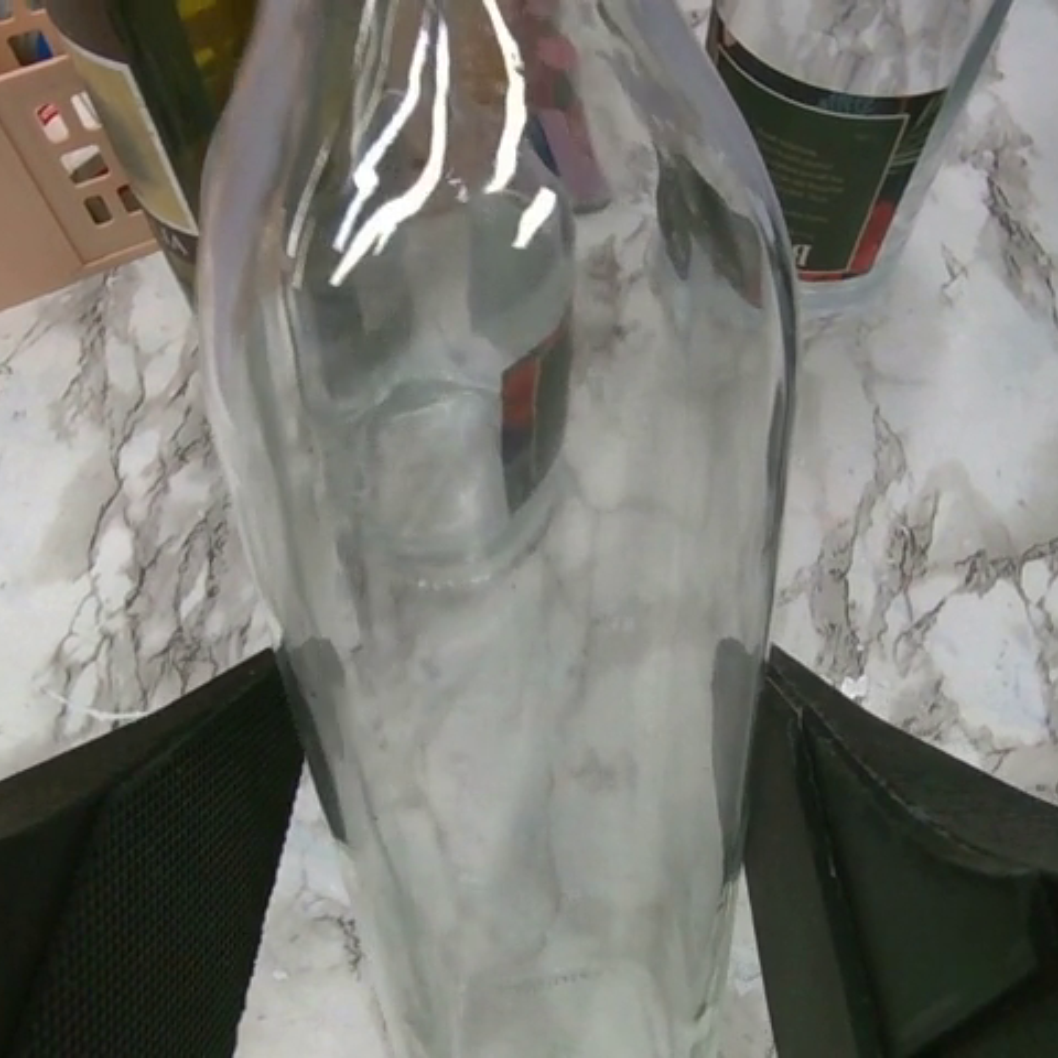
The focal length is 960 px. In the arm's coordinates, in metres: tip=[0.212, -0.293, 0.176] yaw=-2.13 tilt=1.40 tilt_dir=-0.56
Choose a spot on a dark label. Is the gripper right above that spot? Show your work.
Dark label: pixel (840, 142)
Where the gripper would land: (542, 873)
Error right in the picture ≈ 0.098 m
Error up in the picture ≈ 0.203 m
Picture right, in the arm's axes = (cos(yaw), sin(yaw)) = (cos(-2.13), sin(-2.13)) = (-0.531, -0.848)
Picture up, in the arm's axes = (-sin(yaw), cos(yaw)) = (0.848, -0.531)
Move = error right × picture right + error up × picture up = 0.098 × (-0.531, -0.848) + 0.203 × (0.848, -0.531) = (0.120, -0.191) m
Goal = tip + move = (0.212, -0.293) + (0.120, -0.191) = (0.332, -0.484) m
Distance to move = √(0.120² + (-0.191)²) = 0.226 m
Lined up (within 0.02 m)? 0.226 ≥ 0.02, so no
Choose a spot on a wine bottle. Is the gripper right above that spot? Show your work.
Wine bottle: pixel (150, 49)
Where the gripper would land: (542, 873)
Error right in the picture ≈ -0.093 m
Error up in the picture ≈ 0.168 m
Picture right, in the arm's axes = (cos(yaw), sin(yaw)) = (cos(-2.13), sin(-2.13)) = (-0.531, -0.848)
Picture up, in the arm's axes = (-sin(yaw), cos(yaw)) = (0.848, -0.531)
Move = error right × picture right + error up × picture up = -0.093 × (-0.531, -0.848) + 0.168 × (0.848, -0.531) = (0.192, -0.010) m
Goal = tip + move = (0.212, -0.293) + (0.192, -0.010) = (0.404, -0.303) m
Distance to move = √(0.192² + (-0.010)²) = 0.192 m
Lined up (within 0.02 m)? 0.192 ≥ 0.02, so no
